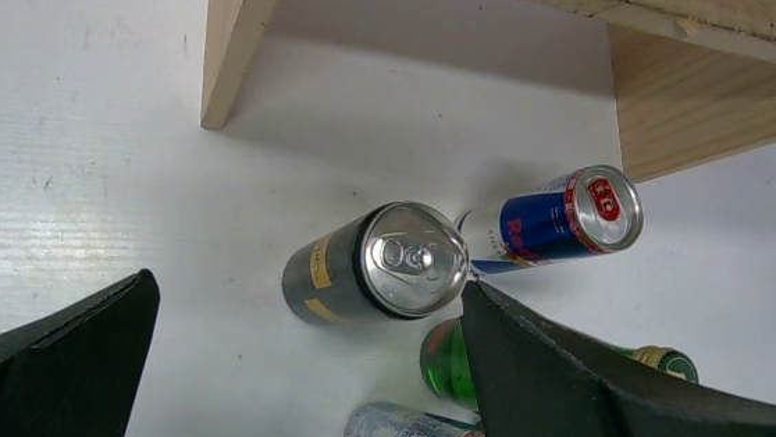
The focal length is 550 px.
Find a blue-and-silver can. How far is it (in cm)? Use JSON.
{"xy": [586, 213], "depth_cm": 31.0}
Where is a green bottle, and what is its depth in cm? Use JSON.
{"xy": [444, 350], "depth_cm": 37.0}
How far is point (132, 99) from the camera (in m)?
0.36
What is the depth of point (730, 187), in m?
0.55
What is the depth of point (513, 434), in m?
0.11
